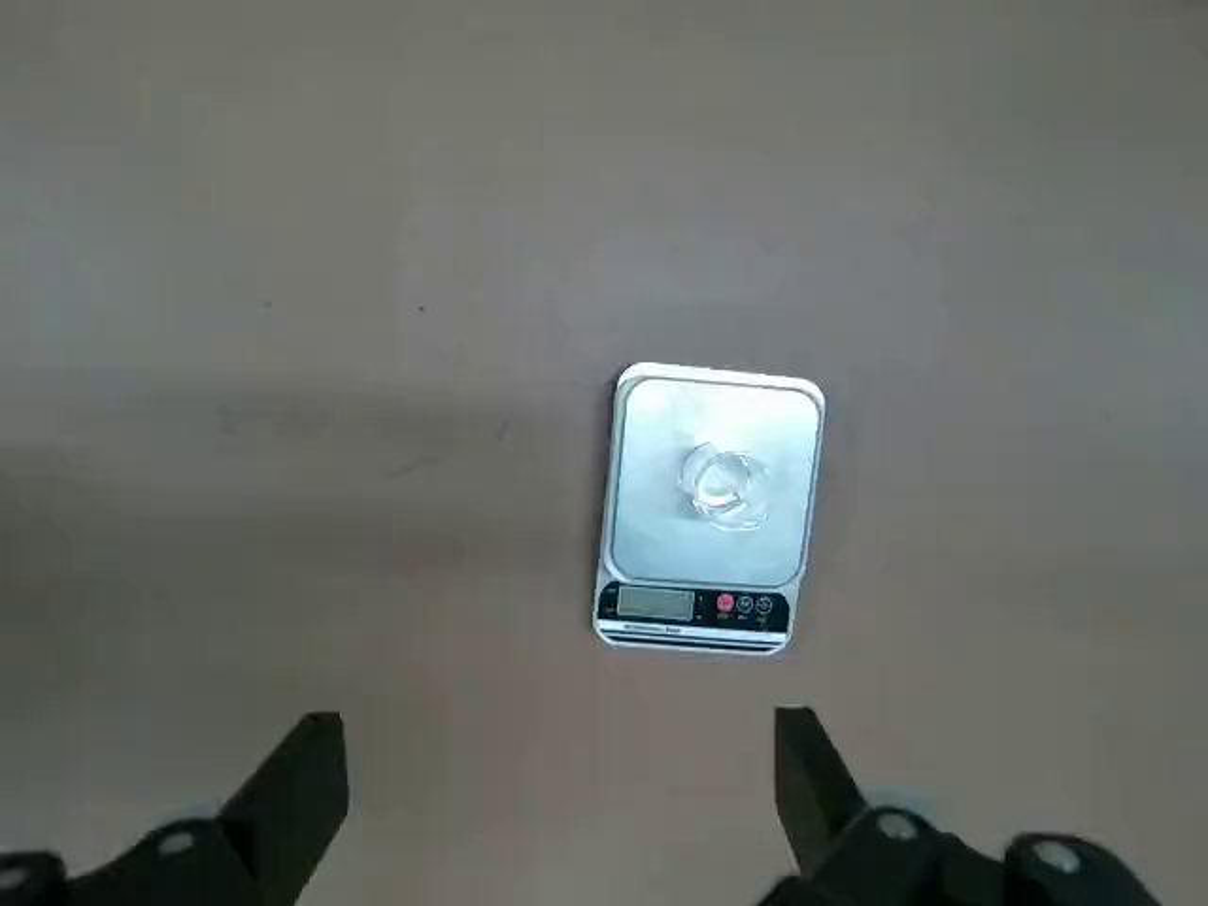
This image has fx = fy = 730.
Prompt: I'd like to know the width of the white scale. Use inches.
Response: 5.6 inches

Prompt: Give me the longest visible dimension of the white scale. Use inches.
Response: 7.9 inches

